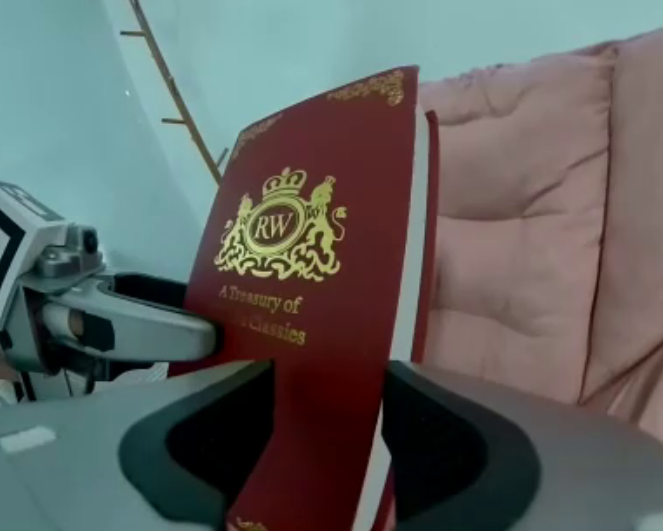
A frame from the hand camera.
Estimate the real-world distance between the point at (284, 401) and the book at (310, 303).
Roughly 1.8 inches

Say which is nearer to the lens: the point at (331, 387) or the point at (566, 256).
The point at (331, 387)

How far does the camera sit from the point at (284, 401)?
Roughly 4.3 inches

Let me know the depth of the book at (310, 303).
Roughly 4.3 inches

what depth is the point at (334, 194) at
Roughly 4.5 inches

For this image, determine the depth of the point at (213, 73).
Roughly 36.2 inches

